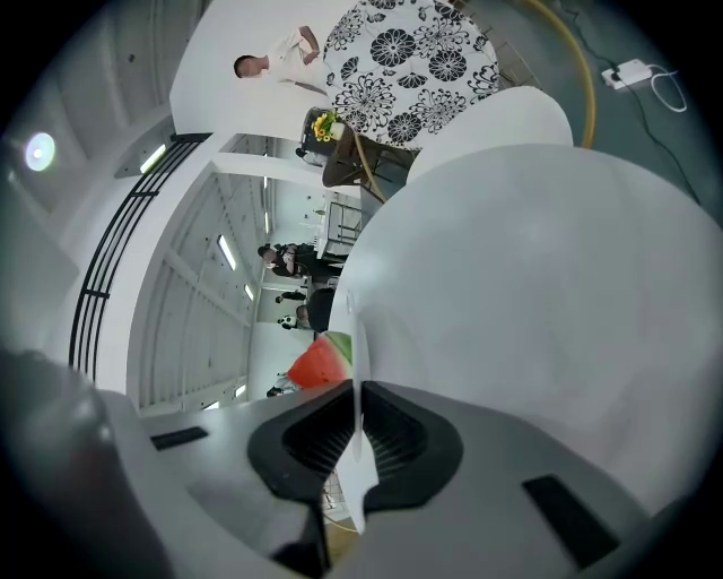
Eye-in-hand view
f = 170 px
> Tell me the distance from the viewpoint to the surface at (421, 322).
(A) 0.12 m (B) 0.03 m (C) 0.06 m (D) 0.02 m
(A)
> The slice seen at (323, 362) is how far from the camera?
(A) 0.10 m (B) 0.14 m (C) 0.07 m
(B)
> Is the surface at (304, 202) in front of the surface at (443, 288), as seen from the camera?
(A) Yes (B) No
(B)
